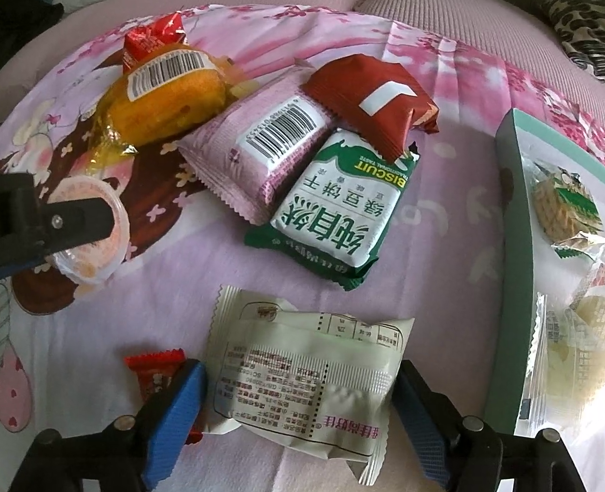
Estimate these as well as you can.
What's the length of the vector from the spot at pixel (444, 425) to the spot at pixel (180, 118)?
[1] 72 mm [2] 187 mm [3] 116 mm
[2] 187 mm
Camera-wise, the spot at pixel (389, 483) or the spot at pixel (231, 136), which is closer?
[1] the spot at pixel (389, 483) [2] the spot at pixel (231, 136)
[1] the spot at pixel (389, 483)
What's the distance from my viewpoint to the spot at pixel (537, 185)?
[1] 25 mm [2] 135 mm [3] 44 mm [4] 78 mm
[2] 135 mm
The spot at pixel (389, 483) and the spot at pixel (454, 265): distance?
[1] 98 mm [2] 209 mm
[1] 98 mm
